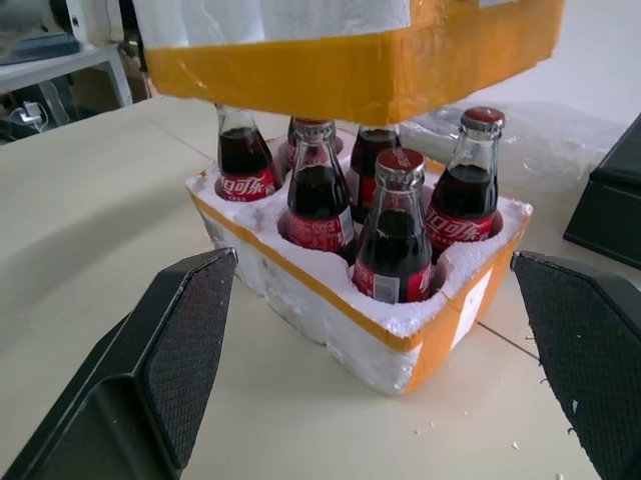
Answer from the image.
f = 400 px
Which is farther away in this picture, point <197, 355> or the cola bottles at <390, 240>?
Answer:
the cola bottles at <390, 240>
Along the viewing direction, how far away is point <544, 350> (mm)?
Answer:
88mm
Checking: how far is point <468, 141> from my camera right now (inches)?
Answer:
10.5in
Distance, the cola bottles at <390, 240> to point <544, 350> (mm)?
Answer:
151mm
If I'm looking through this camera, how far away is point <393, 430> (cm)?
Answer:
28.0cm
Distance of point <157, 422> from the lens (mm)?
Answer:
61mm
